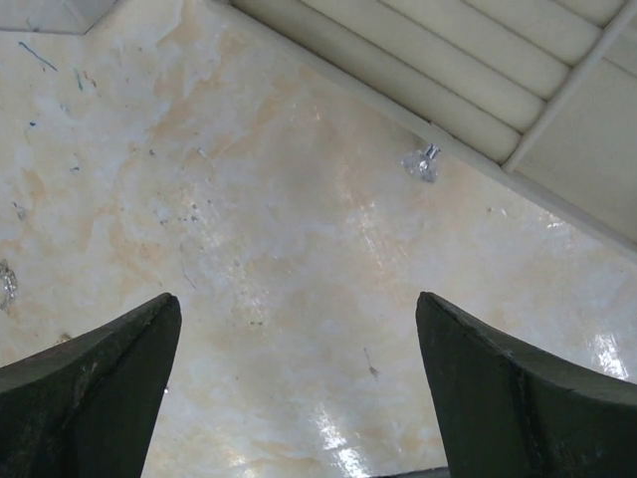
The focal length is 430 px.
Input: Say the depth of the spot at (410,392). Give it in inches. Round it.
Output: roughly 10 inches
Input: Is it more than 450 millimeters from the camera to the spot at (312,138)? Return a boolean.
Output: false
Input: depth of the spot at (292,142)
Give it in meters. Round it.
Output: roughly 0.22 meters
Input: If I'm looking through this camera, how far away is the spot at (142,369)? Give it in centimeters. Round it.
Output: roughly 11 centimeters
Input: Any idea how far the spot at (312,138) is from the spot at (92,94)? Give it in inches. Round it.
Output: roughly 5 inches
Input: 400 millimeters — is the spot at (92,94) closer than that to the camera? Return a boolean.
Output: true
